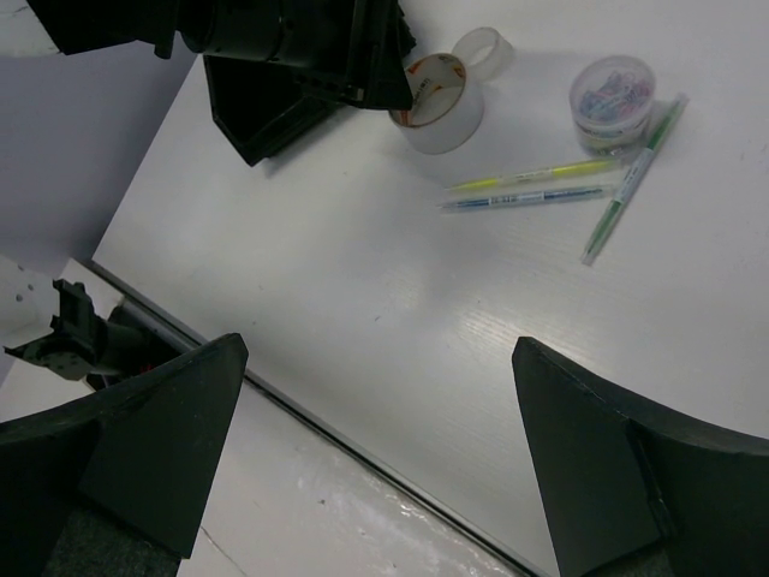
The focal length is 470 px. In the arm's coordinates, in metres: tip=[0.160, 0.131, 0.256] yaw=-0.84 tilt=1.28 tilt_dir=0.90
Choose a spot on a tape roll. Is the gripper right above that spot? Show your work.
Tape roll: at (445, 117)
Spot straight below the gripper: (552, 414)
Offset right in the image: about -0.055 m
Offset up in the image: about 0.259 m
Image right, in the arm's axes = (cos(yaw), sin(yaw)) = (cos(-0.84), sin(-0.84)) = (0.667, -0.745)
Image up, in the arm's axes = (-sin(yaw), cos(yaw)) = (0.745, 0.667)
Move = offset right * image right + offset up * image up = -0.055 * (0.667, -0.745) + 0.259 * (0.745, 0.667) = (0.156, 0.214) m
New position = tip + move = (0.160, 0.131) + (0.156, 0.214) = (0.316, 0.345) m
Distance to move = sqrt(0.156^2 + 0.214^2) = 0.265 m
Lined up (within 0.02 m)? 0.265 >= 0.02, so no
